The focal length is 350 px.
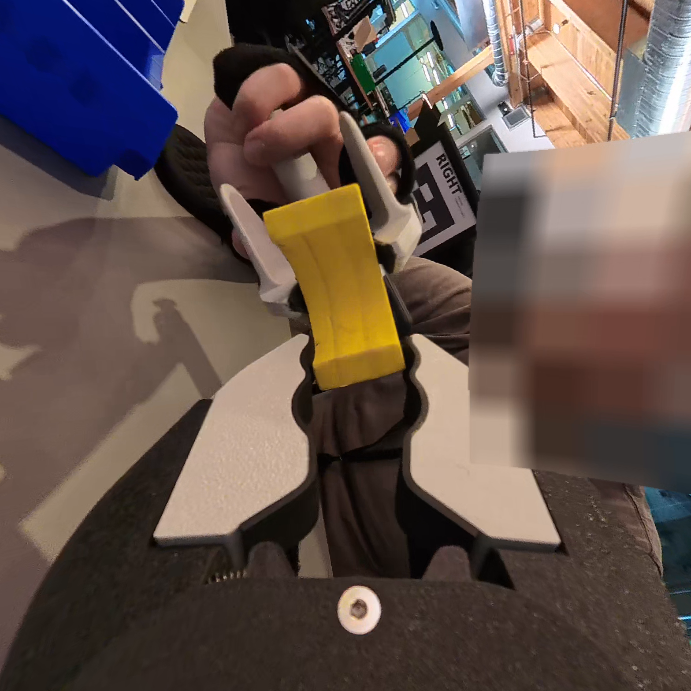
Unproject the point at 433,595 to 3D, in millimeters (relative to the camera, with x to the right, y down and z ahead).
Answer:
(13, 36, 49)

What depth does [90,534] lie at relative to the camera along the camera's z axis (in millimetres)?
63

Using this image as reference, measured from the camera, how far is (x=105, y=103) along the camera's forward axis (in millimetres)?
266

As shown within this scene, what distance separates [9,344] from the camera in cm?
21.0

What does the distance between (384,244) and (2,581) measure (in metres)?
0.22

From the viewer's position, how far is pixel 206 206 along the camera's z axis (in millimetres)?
409

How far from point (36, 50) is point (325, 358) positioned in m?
0.29

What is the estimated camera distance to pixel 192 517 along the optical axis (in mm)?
65

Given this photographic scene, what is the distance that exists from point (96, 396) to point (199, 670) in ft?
0.78

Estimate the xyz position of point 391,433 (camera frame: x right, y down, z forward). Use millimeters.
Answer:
(67, 123, 488)

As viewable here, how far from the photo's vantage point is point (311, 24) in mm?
3797

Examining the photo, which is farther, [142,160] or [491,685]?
[142,160]

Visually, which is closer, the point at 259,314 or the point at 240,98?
the point at 240,98

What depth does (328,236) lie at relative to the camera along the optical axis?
0.384 feet

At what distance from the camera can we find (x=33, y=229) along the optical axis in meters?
0.25

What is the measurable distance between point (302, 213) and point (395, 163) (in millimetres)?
100

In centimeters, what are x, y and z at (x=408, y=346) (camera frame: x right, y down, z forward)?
(2.2, 0.0, 12.1)

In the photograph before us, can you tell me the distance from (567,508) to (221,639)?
6.2 cm

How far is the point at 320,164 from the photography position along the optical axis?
209 millimetres

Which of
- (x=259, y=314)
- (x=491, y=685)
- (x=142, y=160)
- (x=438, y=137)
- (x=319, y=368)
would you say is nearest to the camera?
(x=491, y=685)

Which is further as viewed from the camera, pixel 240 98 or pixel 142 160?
pixel 142 160

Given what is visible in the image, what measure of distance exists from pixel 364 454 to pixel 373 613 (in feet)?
1.47

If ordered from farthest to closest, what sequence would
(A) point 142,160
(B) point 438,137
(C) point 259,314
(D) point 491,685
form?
(B) point 438,137 > (C) point 259,314 > (A) point 142,160 > (D) point 491,685
